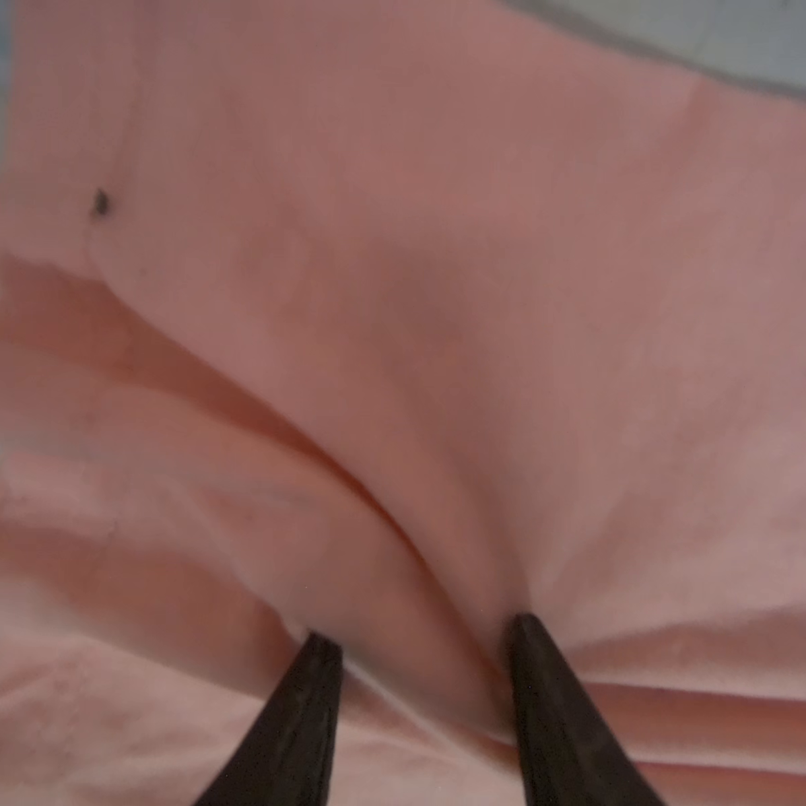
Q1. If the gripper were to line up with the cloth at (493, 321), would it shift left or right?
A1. right

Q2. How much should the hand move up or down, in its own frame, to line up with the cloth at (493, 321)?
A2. 61 mm up

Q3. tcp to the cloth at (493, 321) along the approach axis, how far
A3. 17 mm

